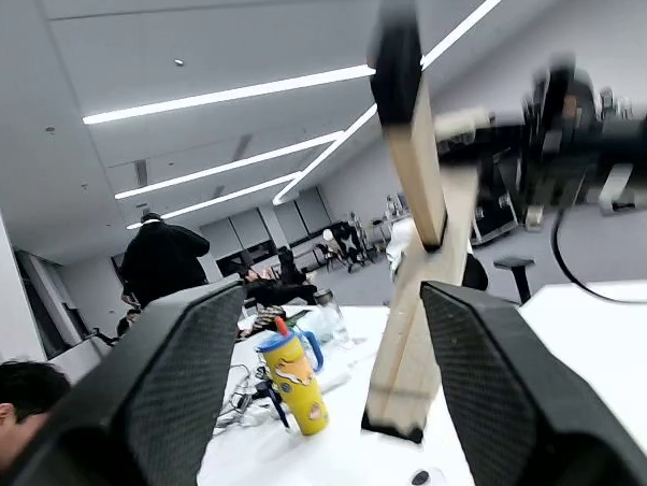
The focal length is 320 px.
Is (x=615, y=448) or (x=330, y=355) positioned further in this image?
(x=330, y=355)

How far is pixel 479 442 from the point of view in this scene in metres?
0.066

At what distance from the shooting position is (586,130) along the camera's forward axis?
20.5 cm

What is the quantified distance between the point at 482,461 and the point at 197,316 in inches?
2.67

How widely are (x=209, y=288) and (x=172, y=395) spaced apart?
0.089 ft

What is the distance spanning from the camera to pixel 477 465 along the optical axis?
0.067 m

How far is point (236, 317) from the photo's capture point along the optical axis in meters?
0.093

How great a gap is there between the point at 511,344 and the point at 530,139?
8.64 inches

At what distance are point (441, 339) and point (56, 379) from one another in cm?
110.0

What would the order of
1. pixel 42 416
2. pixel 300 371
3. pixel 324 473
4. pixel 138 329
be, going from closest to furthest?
pixel 138 329
pixel 324 473
pixel 300 371
pixel 42 416

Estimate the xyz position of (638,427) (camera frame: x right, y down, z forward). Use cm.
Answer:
(38.2, 22.2, 36.5)

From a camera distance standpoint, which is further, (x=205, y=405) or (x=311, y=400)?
(x=311, y=400)

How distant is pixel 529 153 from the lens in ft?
0.745

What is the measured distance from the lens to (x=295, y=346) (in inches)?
24.82

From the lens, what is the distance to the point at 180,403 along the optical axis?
64 millimetres

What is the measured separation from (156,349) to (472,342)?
64 mm

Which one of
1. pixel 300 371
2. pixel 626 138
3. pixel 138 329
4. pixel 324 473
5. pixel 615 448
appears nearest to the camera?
pixel 615 448

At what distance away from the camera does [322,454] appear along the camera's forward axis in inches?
21.90

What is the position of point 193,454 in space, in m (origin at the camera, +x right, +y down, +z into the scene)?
(-0.028, 0.046, 0.068)

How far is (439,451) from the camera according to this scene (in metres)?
0.452

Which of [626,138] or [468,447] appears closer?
[468,447]

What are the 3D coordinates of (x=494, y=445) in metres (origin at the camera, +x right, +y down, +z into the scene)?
(0.033, 0.039, 0.060)
